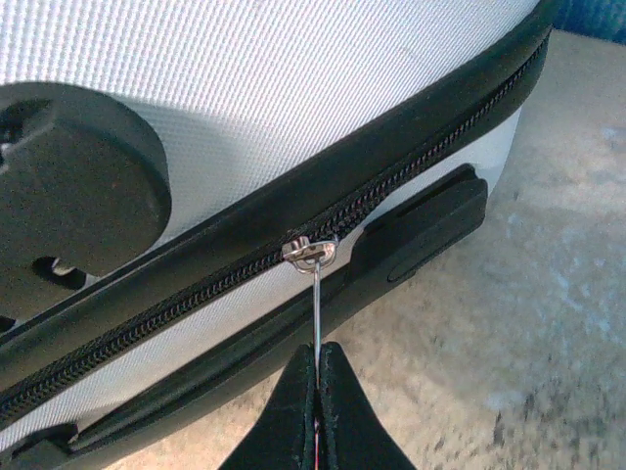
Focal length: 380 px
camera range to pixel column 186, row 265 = 3 inches
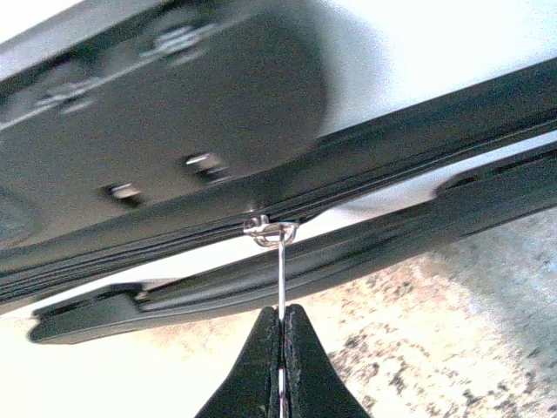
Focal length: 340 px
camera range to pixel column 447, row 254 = 7 inches
